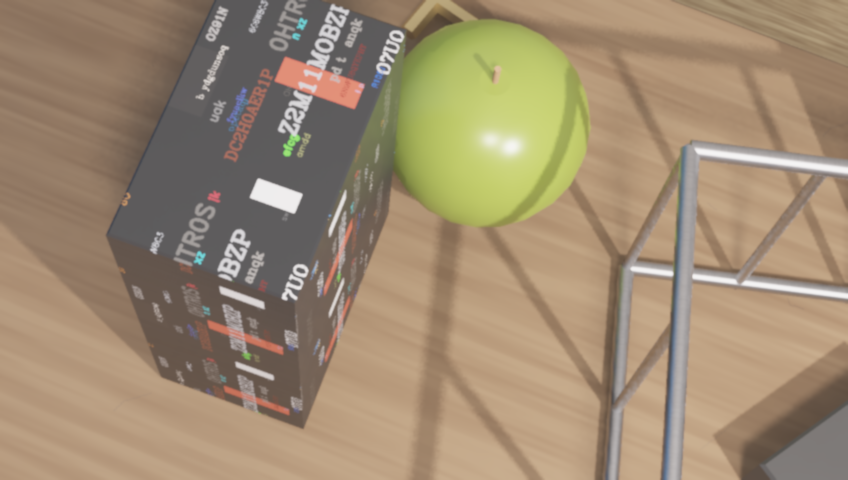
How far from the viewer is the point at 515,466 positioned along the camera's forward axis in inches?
23.68

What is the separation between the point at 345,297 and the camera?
584mm

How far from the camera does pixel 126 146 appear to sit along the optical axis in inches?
25.14

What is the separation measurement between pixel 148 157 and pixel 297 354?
0.084m

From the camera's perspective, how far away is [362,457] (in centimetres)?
59.9

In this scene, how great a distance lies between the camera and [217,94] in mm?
473

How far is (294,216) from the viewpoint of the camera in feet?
1.510

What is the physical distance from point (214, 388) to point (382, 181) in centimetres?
10.3

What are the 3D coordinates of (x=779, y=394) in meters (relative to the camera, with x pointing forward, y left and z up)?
(0.618, -0.142, -0.062)

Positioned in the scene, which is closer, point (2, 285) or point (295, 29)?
point (295, 29)

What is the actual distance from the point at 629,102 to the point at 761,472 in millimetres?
170

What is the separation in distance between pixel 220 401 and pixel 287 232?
16.4cm

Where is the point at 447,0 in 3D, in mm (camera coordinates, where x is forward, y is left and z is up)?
(663, -10, 103)

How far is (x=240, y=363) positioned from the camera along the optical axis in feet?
1.772

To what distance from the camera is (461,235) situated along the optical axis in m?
0.633

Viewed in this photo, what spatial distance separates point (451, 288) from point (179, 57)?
0.501ft

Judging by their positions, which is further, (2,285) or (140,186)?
(2,285)

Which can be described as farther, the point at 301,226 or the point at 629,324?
the point at 629,324

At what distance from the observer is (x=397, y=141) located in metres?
0.589

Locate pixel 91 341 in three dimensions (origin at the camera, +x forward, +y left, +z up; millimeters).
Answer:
(609, 131, -40)

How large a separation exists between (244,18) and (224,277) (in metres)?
0.085
